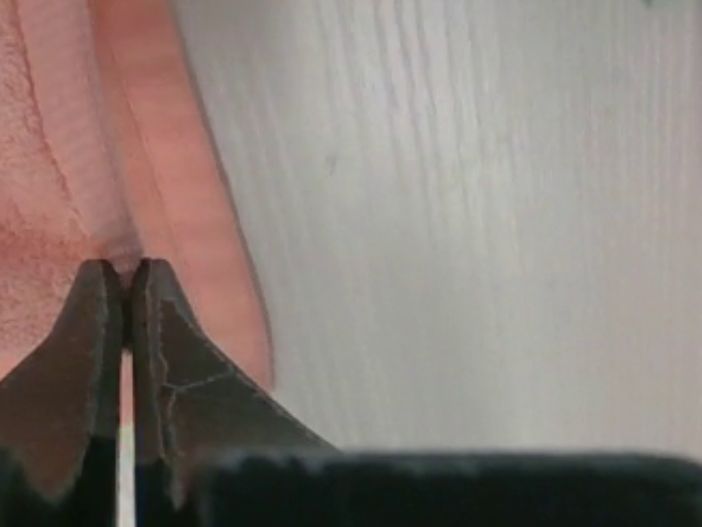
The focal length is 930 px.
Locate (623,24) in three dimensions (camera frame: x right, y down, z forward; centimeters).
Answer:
(5.7, -5.2, 21.2)

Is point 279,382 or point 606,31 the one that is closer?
point 606,31

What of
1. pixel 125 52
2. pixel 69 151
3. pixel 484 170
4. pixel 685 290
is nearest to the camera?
pixel 69 151

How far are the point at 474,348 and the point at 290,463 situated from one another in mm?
217

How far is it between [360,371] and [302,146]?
65 mm

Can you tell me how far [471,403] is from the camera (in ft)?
0.849

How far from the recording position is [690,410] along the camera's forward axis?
264mm

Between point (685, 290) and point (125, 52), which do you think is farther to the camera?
point (685, 290)

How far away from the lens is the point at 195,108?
0.207 m

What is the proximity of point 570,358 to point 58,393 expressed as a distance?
18.5 cm

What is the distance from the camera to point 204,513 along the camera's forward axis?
0.035 metres

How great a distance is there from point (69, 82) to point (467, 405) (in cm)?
14.9

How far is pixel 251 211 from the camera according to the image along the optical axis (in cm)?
22.5

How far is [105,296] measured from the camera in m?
0.120

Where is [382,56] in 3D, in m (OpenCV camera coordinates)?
(0.006, -0.046, 0.209)

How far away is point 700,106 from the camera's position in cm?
22.3

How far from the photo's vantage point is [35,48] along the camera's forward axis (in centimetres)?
14.8

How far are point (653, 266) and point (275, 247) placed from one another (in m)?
0.090

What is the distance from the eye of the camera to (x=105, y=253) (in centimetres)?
15.2

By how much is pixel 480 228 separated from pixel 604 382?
0.056 metres

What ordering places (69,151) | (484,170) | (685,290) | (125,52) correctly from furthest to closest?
(685,290) > (484,170) > (125,52) > (69,151)

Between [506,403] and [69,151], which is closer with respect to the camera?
[69,151]

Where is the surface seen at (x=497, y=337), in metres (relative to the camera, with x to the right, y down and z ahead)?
(0.035, 0.018, 0.249)
